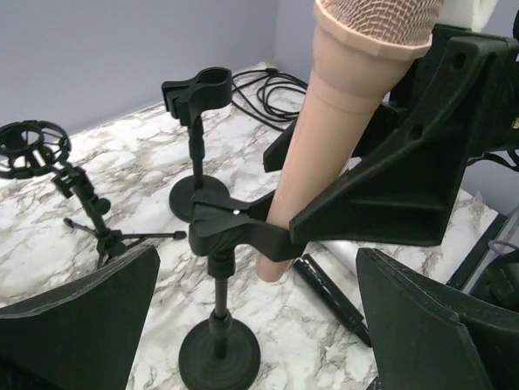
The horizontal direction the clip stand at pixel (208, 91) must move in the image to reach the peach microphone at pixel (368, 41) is right.
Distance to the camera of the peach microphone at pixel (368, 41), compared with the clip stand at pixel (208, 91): closer.
